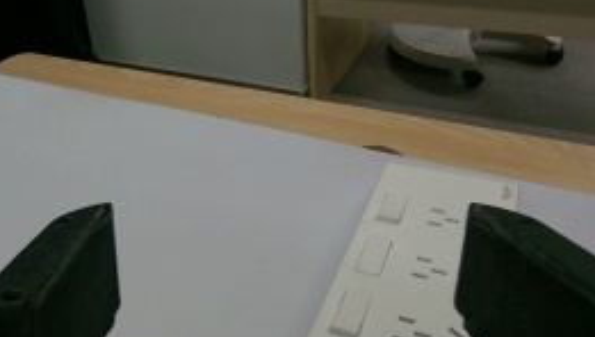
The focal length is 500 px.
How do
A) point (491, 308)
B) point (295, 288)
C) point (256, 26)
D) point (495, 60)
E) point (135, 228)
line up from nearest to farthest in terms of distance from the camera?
1. point (491, 308)
2. point (295, 288)
3. point (135, 228)
4. point (256, 26)
5. point (495, 60)

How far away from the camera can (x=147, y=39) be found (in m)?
1.778

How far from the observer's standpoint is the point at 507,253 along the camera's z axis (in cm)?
8.7

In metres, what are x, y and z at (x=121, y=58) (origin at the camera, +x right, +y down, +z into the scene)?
(-0.676, -0.425, 1.868)

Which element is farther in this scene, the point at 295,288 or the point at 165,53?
the point at 165,53

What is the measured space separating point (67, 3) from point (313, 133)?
4.235ft

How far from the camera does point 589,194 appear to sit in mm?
361

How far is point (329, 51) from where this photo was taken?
1.698 metres

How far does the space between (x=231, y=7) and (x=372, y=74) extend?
0.631m

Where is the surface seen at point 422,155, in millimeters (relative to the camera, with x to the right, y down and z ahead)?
(106, -10, 443)

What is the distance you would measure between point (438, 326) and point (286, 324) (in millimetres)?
82

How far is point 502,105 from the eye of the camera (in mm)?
1733

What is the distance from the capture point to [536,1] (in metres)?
1.323

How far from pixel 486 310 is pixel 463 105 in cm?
174.3

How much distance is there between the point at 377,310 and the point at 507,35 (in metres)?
2.018

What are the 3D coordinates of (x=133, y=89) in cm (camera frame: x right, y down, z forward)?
(-19.3, -9.2, 57.1)

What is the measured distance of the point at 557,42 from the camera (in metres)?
1.914

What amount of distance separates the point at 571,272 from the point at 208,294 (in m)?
0.246

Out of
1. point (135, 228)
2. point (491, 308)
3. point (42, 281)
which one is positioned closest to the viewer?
point (42, 281)

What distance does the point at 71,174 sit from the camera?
0.401 m

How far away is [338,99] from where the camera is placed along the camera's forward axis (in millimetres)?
1808

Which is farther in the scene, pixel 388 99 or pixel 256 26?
pixel 388 99
